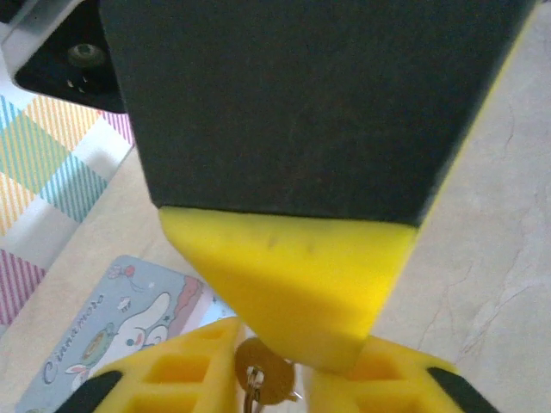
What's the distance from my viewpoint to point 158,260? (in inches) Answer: Approximately 17 inches.
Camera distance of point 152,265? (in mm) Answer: Approximately 317 millimetres.
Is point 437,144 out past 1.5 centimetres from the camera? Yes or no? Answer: Yes.
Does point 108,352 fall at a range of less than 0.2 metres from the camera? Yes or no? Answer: No.
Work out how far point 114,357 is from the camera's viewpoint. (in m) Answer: Approximately 0.27 metres.
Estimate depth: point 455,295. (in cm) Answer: Approximately 27 centimetres.
